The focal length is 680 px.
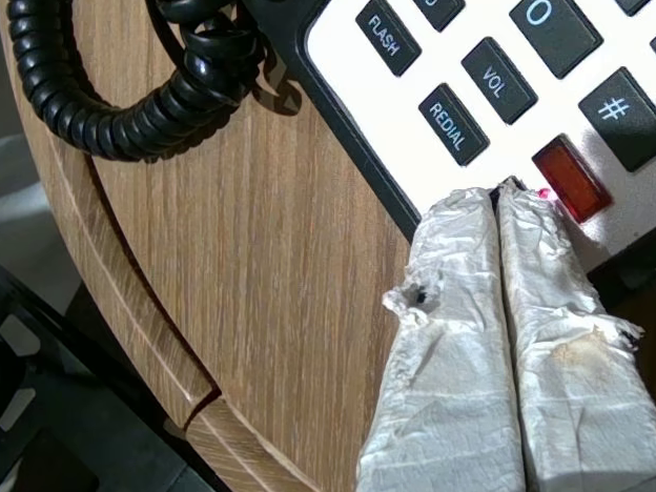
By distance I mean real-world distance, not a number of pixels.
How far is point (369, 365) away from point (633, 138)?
105 mm

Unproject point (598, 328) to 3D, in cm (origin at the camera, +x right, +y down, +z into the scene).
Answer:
(3.6, 1.1, 8.7)

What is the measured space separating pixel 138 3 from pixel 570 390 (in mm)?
188

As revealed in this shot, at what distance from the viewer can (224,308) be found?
0.713 feet

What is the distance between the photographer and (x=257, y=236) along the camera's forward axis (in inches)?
8.13

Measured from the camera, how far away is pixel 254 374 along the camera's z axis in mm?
214

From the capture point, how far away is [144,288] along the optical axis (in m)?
0.232

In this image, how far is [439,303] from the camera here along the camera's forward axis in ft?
0.310

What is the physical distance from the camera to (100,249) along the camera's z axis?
23.7cm

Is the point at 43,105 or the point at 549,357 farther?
the point at 43,105

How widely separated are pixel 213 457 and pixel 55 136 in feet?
0.391

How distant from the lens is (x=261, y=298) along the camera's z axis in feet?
0.685

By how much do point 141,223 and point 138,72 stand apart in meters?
0.048

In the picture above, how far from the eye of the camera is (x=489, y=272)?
98 millimetres

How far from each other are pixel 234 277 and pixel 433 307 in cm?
12.7

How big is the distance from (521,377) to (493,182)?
0.053m

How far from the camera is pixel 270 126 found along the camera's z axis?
0.197 metres

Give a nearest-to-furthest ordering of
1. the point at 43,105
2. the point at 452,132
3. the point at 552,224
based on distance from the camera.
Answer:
the point at 552,224 < the point at 452,132 < the point at 43,105

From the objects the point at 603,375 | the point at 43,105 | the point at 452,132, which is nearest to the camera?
the point at 603,375

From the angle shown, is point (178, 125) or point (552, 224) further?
point (178, 125)

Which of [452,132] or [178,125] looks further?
[178,125]

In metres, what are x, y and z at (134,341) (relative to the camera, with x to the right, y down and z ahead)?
(-0.061, 0.031, 0.228)

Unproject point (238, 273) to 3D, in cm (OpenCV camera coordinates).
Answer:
(-2.6, 0.9, 21.2)
